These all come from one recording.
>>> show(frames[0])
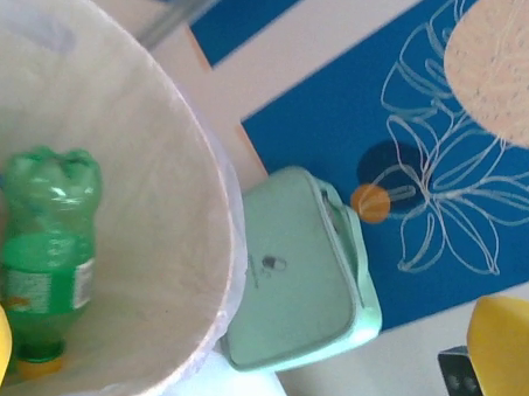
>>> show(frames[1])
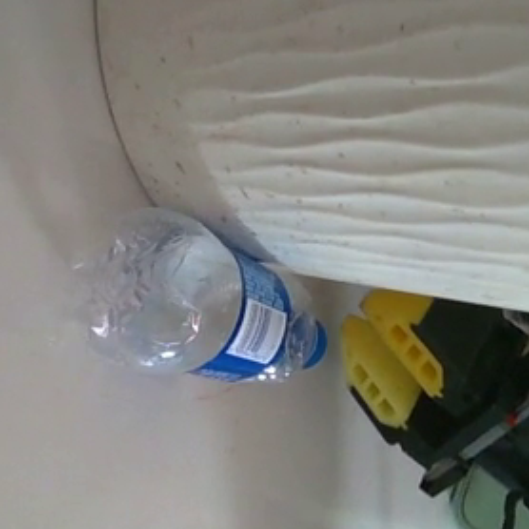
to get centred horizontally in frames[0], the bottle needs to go right.
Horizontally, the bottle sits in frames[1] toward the left.
